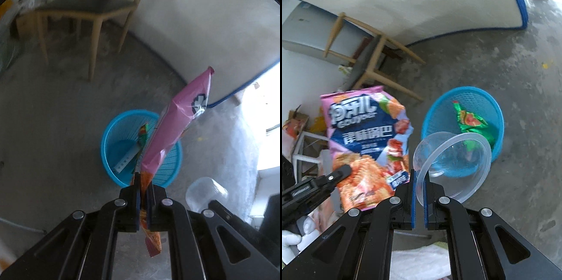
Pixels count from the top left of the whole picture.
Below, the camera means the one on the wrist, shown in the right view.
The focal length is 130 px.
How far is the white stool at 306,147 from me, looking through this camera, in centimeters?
143.5 centimeters
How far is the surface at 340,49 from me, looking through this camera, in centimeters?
103.5 centimeters
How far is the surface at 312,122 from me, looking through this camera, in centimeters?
157.7 centimeters
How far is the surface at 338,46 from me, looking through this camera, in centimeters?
100.2 centimeters
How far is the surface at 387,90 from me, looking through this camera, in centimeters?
113.9 centimeters
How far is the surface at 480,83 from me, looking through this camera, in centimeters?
50.7 centimeters
